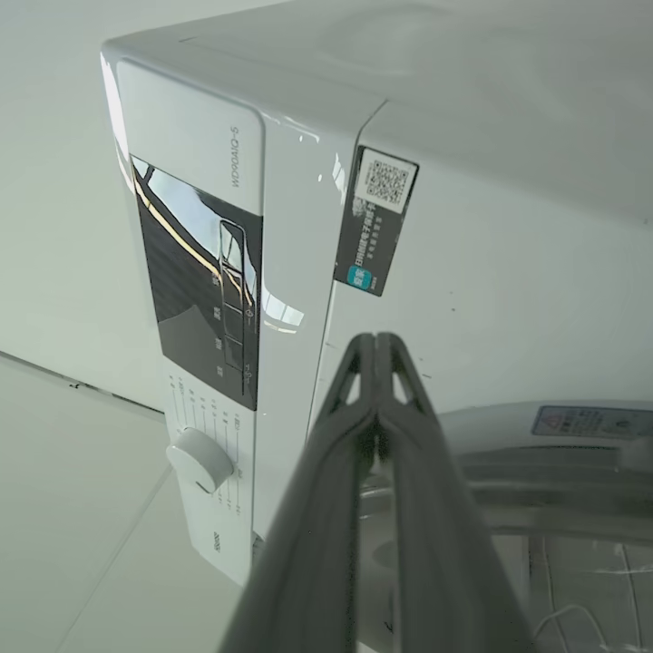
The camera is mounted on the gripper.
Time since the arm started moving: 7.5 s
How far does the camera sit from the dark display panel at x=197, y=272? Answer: 263mm
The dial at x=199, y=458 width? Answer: 53mm
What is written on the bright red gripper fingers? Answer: The gripper fingers are dark grey-green rather than bright red, and no writing can be seen on them.
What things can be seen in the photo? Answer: A white washing machine with a knob, a dark display, stickers and a round door, plus a gripper in front and a pale floor and wall.
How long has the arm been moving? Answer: The arm has been moving for 7.5 seconds.
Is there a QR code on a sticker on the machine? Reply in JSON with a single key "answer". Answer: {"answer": "yes"}
